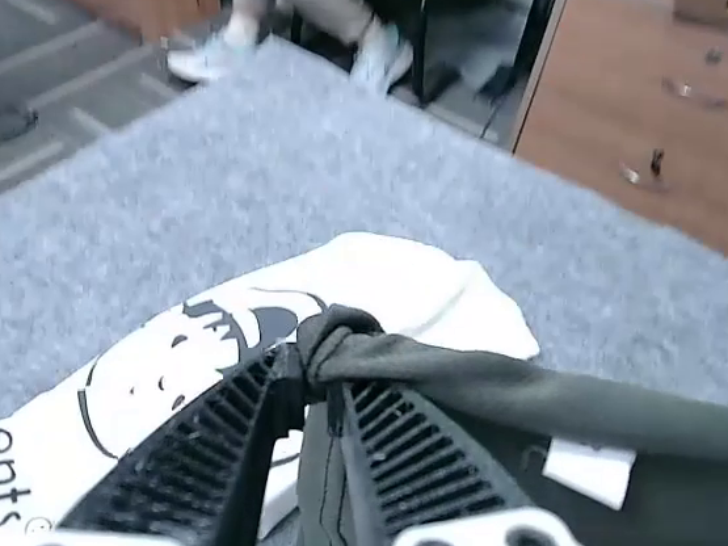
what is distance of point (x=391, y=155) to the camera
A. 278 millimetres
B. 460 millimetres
B
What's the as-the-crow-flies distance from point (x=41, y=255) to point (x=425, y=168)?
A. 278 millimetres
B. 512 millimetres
A
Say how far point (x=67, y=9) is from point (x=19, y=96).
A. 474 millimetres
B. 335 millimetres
A
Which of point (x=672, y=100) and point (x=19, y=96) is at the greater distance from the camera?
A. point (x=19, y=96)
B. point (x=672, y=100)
A
